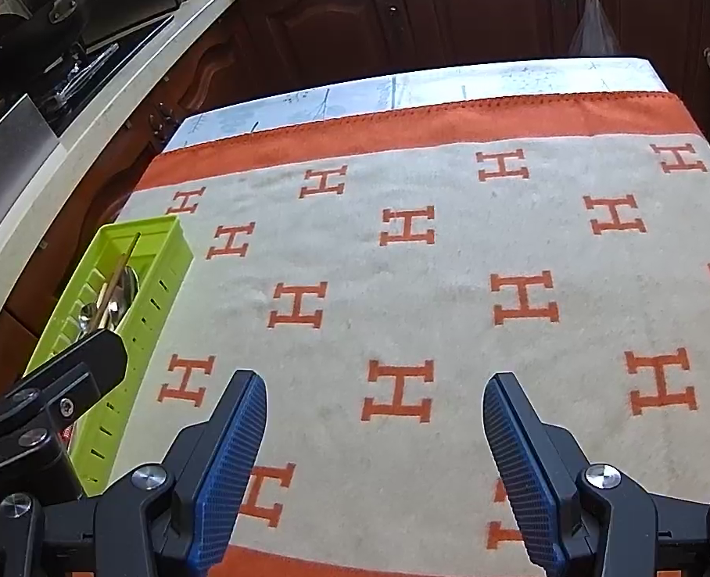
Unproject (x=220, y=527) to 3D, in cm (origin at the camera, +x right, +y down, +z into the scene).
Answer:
(-2.6, 4.6, 8.2)

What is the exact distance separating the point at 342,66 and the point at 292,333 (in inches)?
33.27

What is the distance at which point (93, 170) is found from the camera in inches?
22.76

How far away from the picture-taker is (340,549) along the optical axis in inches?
10.22

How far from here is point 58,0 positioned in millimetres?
570

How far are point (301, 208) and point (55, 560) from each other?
41.4cm

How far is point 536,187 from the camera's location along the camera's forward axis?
0.39 metres

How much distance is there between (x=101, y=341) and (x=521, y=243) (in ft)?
1.02

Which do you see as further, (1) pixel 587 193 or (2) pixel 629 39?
(2) pixel 629 39

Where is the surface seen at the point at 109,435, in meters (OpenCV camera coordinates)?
(-0.200, 0.120, 0.340)

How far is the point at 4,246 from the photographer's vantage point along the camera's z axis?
0.43m

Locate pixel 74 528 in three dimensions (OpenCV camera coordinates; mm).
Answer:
(-52, 45, 70)

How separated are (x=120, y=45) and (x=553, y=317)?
0.94 metres

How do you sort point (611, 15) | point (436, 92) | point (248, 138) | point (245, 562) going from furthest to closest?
point (611, 15) → point (248, 138) → point (436, 92) → point (245, 562)

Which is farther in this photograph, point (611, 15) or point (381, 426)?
point (611, 15)

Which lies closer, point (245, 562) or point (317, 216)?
point (245, 562)

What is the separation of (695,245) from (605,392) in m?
0.15

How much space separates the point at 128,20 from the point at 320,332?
963mm

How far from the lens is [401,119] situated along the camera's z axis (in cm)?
50.7

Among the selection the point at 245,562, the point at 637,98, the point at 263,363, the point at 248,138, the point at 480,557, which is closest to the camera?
the point at 480,557

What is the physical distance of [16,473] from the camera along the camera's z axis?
0.08 metres

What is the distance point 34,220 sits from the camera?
46.8 cm

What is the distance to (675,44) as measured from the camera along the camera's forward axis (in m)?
0.79
